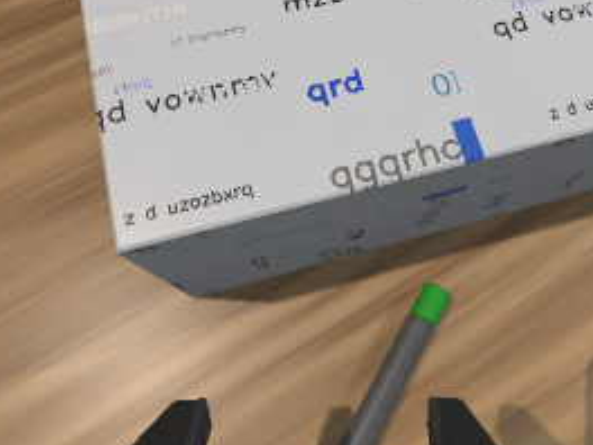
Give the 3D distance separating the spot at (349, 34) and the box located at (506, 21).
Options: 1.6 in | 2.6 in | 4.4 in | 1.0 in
1.6 in

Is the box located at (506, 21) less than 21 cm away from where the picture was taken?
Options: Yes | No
Yes

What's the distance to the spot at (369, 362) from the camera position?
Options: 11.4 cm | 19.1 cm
19.1 cm

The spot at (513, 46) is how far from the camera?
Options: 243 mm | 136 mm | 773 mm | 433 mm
136 mm

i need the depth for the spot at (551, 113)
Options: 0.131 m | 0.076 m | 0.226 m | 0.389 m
0.131 m

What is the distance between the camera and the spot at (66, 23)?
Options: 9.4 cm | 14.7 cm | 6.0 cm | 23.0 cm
23.0 cm

